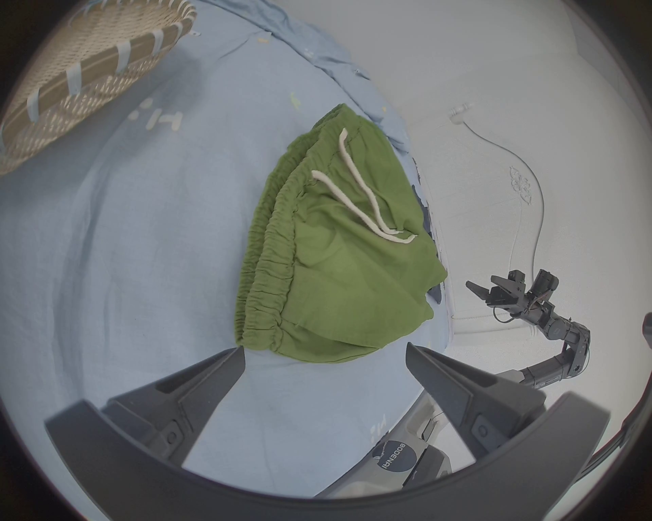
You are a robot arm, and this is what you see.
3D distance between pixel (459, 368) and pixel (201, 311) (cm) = 15.0
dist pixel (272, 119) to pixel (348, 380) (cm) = 34.2
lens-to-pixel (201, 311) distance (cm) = 10.3
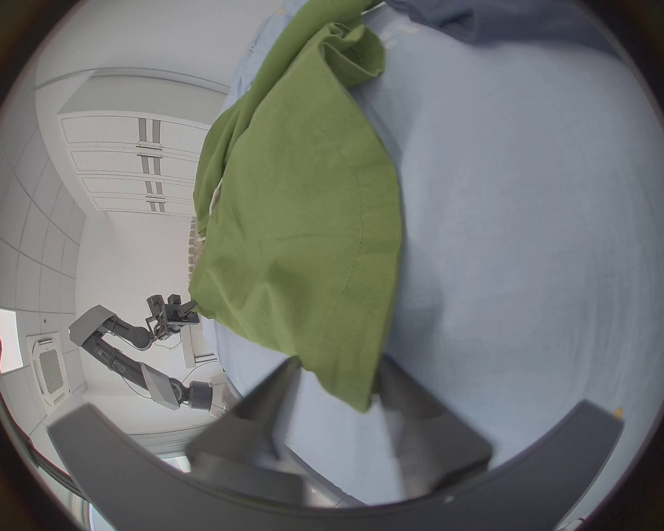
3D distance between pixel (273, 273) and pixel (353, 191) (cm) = 10.5
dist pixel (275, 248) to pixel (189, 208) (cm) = 251.6
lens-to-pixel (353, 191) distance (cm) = 10.8
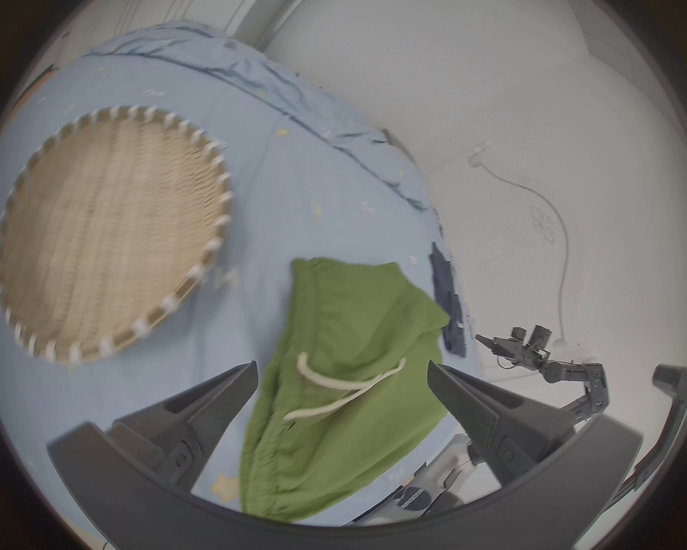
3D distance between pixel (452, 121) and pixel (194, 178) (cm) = 198.7
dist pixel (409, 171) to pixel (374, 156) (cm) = 26.9
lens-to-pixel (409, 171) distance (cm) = 78.4
